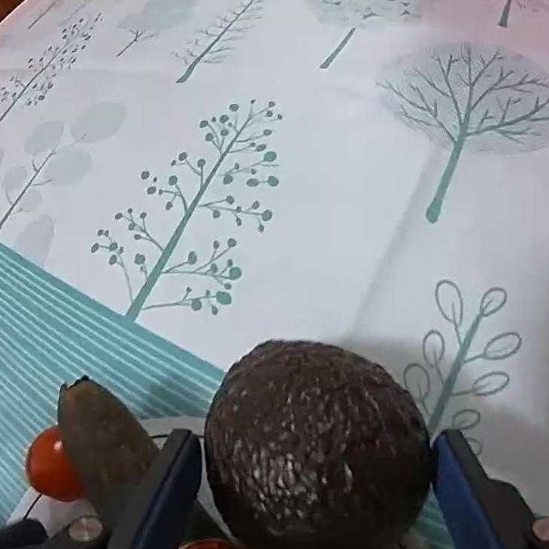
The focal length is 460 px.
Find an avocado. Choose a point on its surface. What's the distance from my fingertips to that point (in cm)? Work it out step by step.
Where the fingertips would meet: at (319, 443), depth ≈ 12.9 cm
Avocado: at (315, 443), depth ≈ 9.8 cm
Forward = object depth − fingertip depth = 9.8 − 12.9 = -3.1 cm
Right of the fingertips ≈ -0.1 cm
Down from the fingertips ≈ -0.9 cm
Straight-line distance = √(forward² + right² + down²) = √((-3.1)² + (-0.1)² + (-0.9)²) = 3.2 cm
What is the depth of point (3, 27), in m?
0.360
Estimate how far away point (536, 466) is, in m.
0.137
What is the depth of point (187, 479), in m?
0.101
